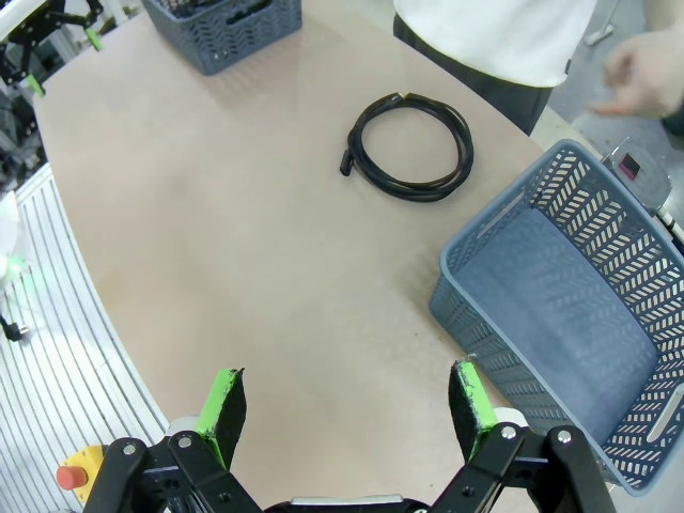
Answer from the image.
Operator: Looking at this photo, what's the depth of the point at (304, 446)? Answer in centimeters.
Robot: about 36.7 cm
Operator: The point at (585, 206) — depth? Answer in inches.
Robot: about 14.9 in
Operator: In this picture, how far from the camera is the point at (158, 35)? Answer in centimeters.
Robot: about 61.9 cm
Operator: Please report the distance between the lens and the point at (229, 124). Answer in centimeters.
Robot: about 51.7 cm
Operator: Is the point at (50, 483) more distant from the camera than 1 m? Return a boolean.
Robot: false
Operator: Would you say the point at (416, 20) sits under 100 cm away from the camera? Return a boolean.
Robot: true
